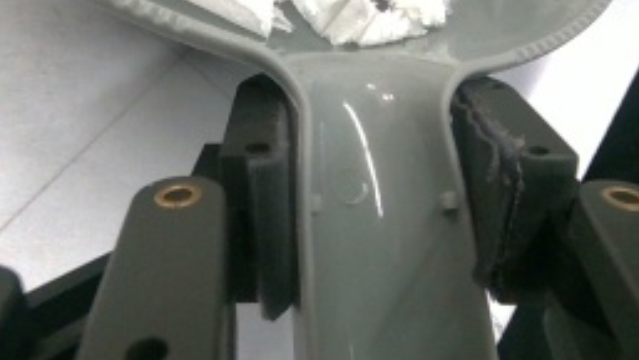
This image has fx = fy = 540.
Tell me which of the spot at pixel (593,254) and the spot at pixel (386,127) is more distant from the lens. The spot at pixel (386,127) is the farther one.
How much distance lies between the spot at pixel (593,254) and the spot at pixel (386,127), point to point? I'd say 38 millimeters.
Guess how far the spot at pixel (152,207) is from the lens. Around 74 millimeters.
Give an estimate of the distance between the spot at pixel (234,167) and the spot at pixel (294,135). Just about 16 millimeters.
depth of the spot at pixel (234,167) Roughly 78 millimeters.
